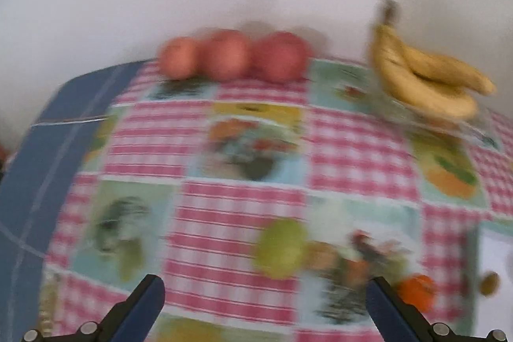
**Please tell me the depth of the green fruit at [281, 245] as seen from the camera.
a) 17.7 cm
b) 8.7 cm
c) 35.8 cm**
a) 17.7 cm

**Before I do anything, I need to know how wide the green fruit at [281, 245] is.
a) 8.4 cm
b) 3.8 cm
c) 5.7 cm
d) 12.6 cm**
b) 3.8 cm

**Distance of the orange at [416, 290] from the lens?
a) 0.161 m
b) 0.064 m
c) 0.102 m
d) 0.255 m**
a) 0.161 m

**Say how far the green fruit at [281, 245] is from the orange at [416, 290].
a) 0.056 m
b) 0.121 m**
b) 0.121 m

